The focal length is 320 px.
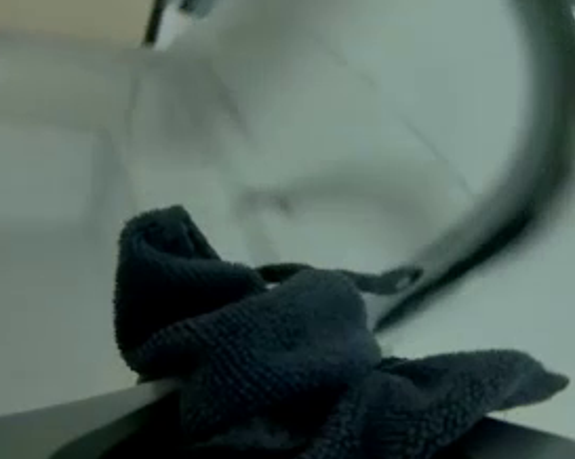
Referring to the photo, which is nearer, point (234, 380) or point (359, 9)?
point (234, 380)

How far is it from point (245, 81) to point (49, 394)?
383 millimetres

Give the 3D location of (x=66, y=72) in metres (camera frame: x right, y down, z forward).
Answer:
(-0.290, -0.207, 0.338)

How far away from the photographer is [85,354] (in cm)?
25.7

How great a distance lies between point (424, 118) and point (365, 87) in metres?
0.058

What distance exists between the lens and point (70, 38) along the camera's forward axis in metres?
0.366

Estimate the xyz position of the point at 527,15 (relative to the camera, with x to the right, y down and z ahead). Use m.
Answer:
(0.134, -0.116, 0.131)

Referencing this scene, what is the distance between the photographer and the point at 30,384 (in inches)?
8.82

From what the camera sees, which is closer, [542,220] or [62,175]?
[542,220]

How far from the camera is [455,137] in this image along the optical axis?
174mm

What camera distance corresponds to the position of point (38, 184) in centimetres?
28.1

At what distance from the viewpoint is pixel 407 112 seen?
199mm

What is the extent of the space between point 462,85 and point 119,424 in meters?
0.224

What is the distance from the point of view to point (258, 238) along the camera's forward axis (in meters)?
0.306

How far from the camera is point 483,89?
0.518ft

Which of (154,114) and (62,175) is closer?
(62,175)

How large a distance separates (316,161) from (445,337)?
0.552 feet

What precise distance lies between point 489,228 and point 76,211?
0.376m

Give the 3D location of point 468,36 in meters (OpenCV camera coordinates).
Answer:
(0.110, -0.115, 0.159)

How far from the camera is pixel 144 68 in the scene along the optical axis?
41.7cm

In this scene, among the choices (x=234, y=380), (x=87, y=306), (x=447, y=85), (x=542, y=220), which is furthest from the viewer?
(x=87, y=306)

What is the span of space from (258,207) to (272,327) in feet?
0.772

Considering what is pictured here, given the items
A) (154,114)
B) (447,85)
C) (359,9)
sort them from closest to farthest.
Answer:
(447,85)
(359,9)
(154,114)
